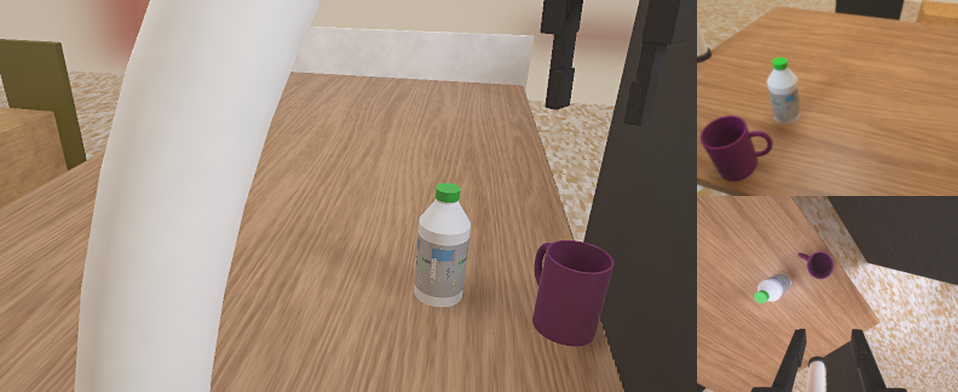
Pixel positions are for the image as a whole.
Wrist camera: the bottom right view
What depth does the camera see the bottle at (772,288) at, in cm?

The distance between the camera and the bottle at (772,288) comes out to 29.2 cm.

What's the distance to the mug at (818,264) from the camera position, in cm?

The camera is separated from the mug at (818,264) by 39.0 cm.

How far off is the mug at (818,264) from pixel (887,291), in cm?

In the real scene, pixel (887,291) and the mug at (818,264) are separated by 127.6 cm, point to point.

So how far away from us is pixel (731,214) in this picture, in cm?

The image puts pixel (731,214) at a depth of 33.2 cm.

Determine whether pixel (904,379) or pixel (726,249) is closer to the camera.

Of pixel (904,379) and pixel (726,249), the camera is closer to pixel (726,249).

